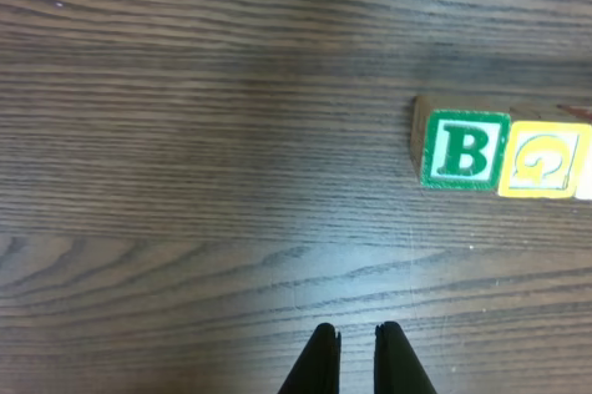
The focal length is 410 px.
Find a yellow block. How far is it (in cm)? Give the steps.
Pixel: (547, 144)
Edge pixels: (503, 157), (583, 162)
Size in the image = √((583 − 503)² + (162 − 157)²) = 80 px
Actual size ≈ 3.0 cm
Depth = focal length × actual size / size in the image = 410 × 3.0 / 80 = 15.4 cm
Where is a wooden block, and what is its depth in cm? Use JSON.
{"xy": [459, 130], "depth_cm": 14.4}
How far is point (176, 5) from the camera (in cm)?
15.4
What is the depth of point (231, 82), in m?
0.167
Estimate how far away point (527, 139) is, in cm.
14.6
